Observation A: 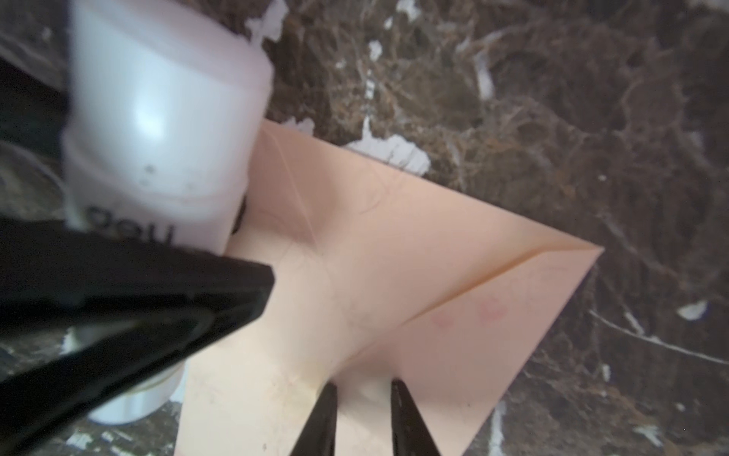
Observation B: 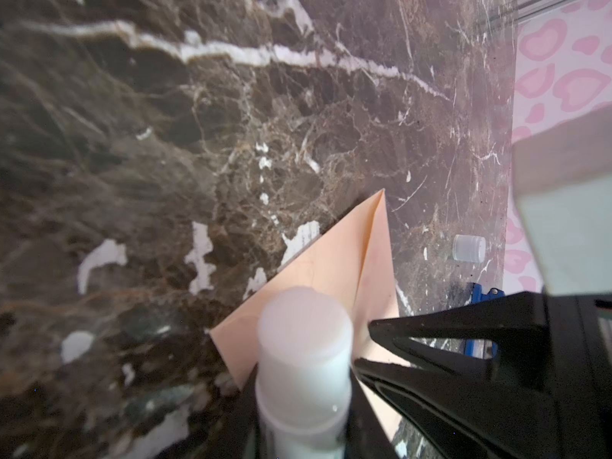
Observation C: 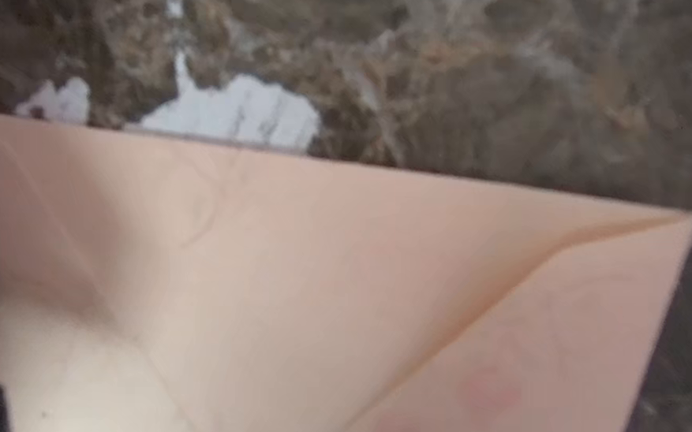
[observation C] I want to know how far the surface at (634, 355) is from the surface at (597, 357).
0.5 centimetres

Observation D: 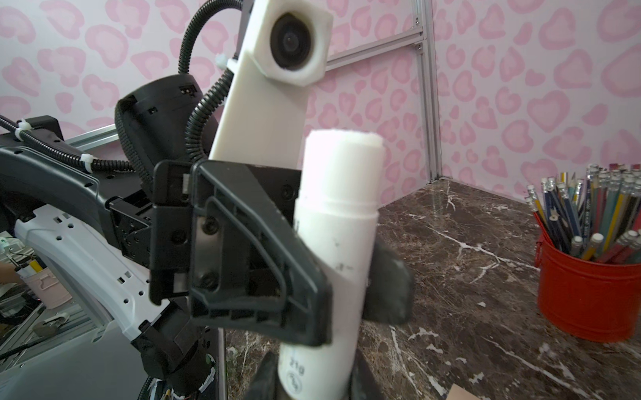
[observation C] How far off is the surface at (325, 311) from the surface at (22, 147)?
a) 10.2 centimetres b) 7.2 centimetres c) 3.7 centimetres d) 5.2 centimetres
d

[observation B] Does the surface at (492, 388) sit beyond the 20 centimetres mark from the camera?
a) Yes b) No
b

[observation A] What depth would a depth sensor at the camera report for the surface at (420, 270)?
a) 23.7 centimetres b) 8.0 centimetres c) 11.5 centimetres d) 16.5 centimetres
b

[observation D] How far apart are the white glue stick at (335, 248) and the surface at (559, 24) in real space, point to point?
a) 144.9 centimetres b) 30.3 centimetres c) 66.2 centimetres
c

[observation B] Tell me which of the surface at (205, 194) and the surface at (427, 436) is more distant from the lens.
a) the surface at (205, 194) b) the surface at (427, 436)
b

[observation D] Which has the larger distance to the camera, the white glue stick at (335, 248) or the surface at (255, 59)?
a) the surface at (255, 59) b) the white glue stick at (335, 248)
a

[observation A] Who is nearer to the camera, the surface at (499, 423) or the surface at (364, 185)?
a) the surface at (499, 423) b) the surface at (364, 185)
b

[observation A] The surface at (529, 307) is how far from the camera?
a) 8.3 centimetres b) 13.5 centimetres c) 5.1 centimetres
a

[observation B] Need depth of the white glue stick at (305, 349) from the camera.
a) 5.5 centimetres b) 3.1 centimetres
a

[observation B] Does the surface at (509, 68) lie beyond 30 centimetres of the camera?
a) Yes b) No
a

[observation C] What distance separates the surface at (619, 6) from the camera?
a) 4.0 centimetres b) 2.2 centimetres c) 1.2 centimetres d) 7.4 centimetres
d

